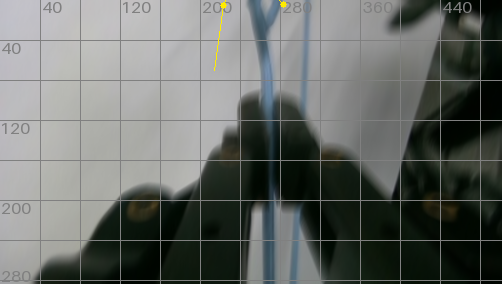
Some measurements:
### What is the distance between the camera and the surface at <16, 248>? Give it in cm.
19.4 centimeters

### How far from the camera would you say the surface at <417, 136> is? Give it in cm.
31.1 centimeters

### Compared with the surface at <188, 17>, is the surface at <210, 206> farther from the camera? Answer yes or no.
No

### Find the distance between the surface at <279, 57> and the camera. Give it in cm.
29.5 centimeters

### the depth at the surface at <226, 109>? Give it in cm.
26.2 centimeters

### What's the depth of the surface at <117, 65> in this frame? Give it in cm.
26.0 centimeters

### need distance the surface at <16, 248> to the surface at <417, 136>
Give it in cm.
40.9 centimeters

